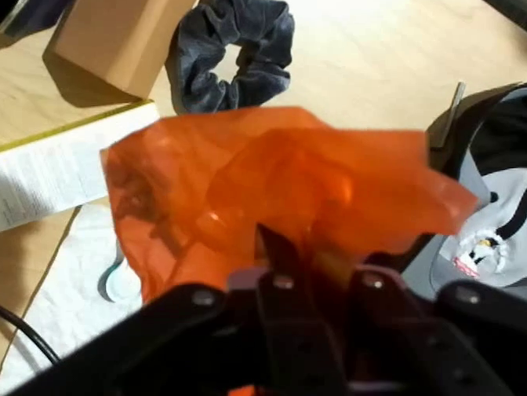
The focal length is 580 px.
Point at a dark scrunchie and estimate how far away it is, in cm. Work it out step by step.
Location: (238, 17)
Edges: (175, 44), (290, 54)
Span in the image = √((290 − 175)² + (54 − 44)²) = 115 px
True span ≈ 8.2 cm
Depth = focal length × true span ÷ span in the image = 580 × 8.2 ÷ 115 = 41.4 cm
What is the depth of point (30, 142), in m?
0.380
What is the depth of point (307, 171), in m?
0.154
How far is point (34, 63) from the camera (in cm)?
39.7
